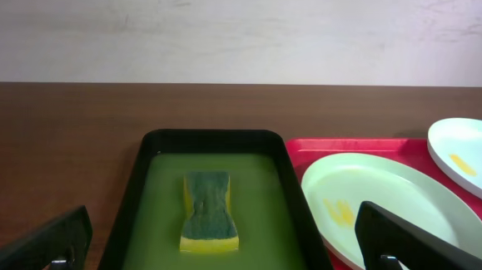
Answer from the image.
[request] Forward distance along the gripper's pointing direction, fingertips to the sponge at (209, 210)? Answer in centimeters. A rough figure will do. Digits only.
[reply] 14
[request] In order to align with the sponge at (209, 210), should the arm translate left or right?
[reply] left
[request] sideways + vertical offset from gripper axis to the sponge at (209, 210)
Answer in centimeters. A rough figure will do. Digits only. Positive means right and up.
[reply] (-2, -13)
